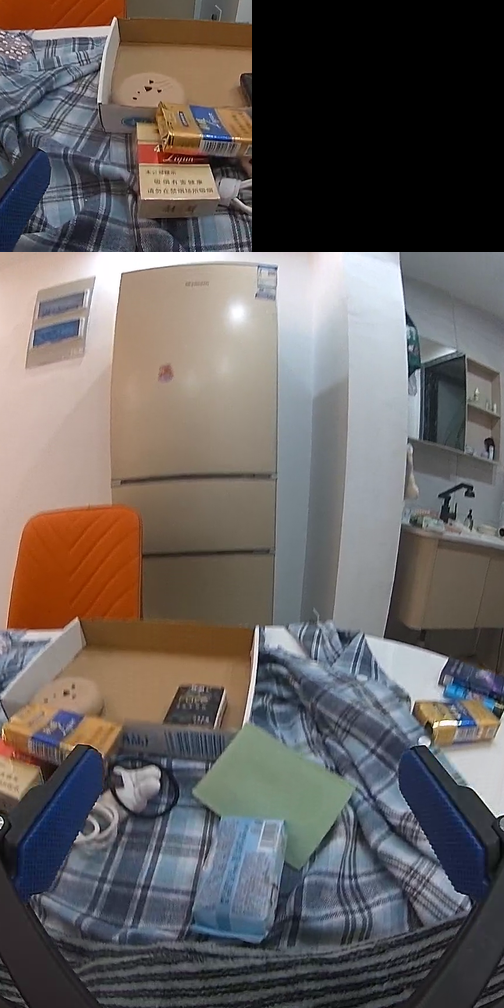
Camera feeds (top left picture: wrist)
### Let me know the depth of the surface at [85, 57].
0.392 m

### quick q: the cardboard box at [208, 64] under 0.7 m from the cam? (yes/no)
Yes

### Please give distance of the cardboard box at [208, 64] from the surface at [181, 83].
0.062 m

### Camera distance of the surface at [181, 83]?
0.347 m

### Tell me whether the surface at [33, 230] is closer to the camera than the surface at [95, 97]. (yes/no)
Yes

